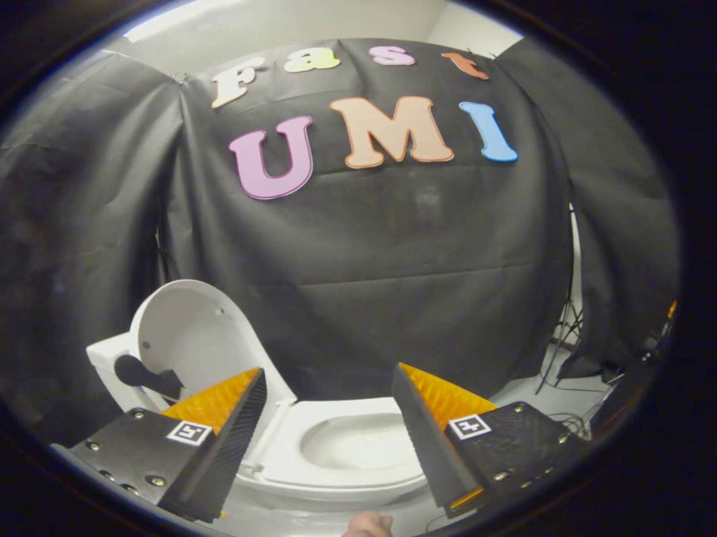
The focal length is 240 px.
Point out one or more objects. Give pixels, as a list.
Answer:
- white toilet [338,459]
- tank [108,365]
- seat ring [293,432]

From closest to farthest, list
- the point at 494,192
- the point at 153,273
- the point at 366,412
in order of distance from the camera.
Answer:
the point at 366,412 → the point at 153,273 → the point at 494,192

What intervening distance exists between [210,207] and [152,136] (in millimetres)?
434

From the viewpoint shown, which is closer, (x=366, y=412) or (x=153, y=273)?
(x=366, y=412)

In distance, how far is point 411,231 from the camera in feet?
2.396

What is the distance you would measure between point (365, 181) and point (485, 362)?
0.814 m

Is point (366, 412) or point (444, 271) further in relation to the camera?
point (444, 271)

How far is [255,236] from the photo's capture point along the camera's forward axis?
2.487 feet

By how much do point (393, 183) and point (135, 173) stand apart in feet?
2.760

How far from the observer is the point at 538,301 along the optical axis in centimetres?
70.7

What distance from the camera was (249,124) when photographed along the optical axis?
707 millimetres

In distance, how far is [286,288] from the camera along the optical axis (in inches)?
30.15

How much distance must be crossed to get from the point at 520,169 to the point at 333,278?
0.812 meters

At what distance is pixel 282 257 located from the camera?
2.490 feet

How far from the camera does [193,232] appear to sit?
0.699 m

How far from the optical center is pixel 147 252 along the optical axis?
21.86 inches

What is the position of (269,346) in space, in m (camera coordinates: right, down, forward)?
(-0.310, 0.319, 0.789)

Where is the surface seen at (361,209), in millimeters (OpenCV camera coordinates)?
(13, -209, 733)
